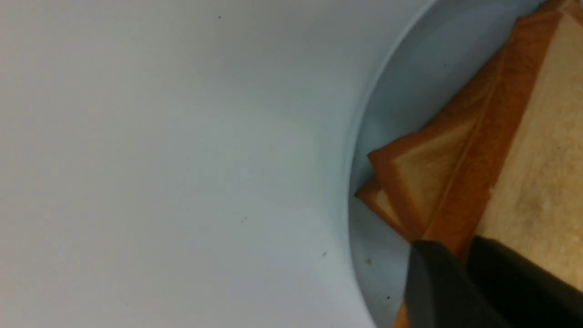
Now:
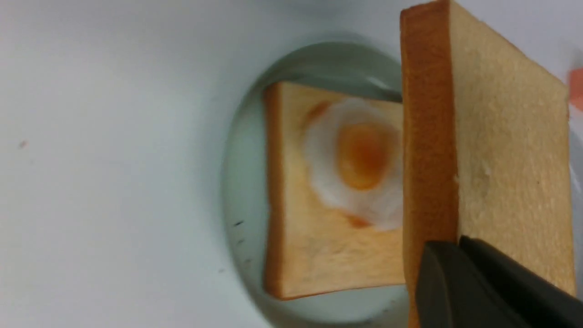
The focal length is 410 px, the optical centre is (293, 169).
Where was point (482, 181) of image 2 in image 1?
moved
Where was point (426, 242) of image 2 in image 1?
on the gripper
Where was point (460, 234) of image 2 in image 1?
on the gripper
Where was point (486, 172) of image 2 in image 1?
moved
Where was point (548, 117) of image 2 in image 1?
out of view
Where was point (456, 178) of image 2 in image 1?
moved
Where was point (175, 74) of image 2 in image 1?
out of view
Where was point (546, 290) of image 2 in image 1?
on the gripper
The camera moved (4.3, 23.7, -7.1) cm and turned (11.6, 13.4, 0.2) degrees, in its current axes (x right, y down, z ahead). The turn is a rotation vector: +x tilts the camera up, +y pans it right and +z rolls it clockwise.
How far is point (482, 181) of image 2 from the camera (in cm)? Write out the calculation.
In image 1: it moved, so can't triangulate
Depth by eye: about 13.1 cm
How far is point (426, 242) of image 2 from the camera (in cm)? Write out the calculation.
In image 1: it moves with the camera, so can't triangulate
Depth by eye: about 11.4 cm
